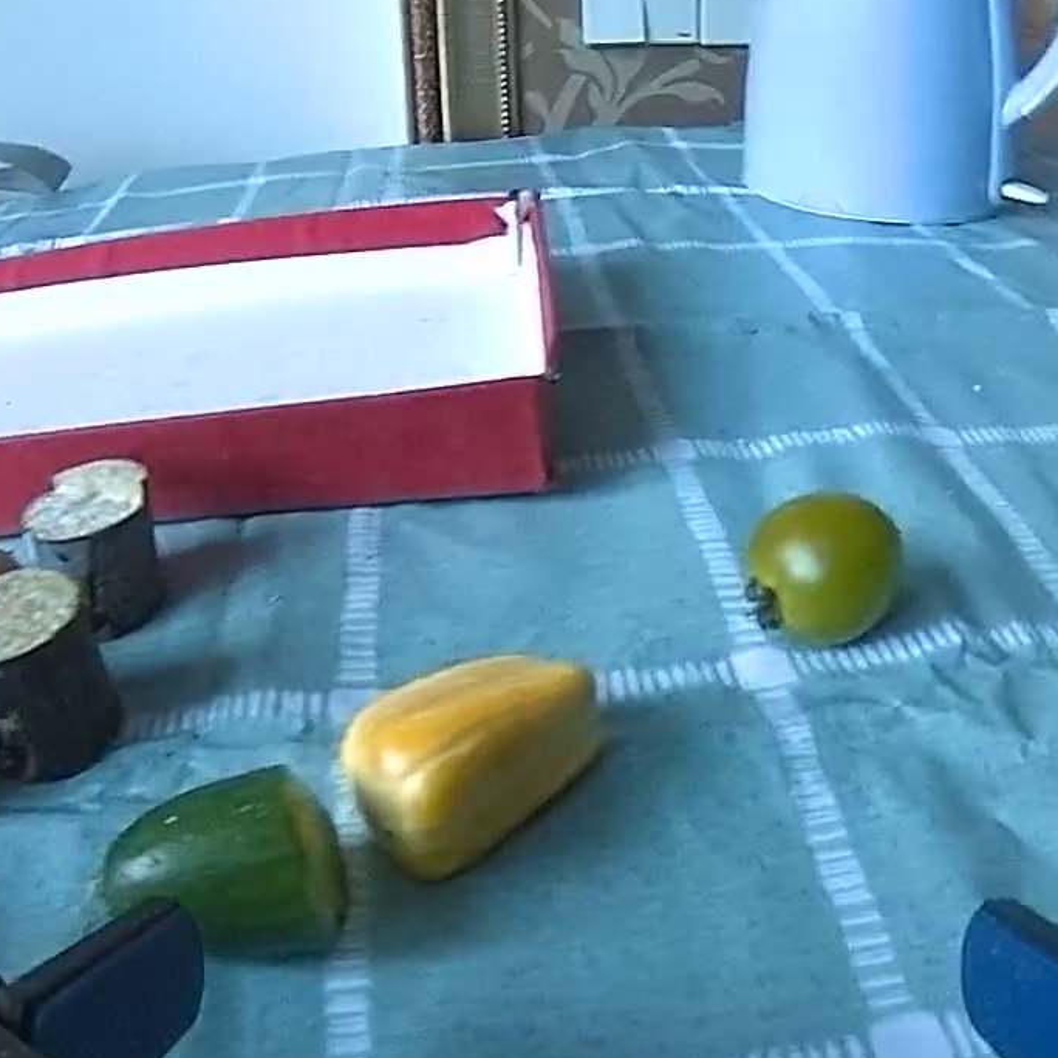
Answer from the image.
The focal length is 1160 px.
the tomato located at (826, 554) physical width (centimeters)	3.5
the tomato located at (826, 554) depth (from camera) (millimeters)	247
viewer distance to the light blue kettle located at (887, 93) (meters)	0.530
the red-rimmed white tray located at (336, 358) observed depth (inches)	15.7
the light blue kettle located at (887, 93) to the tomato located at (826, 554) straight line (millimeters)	394
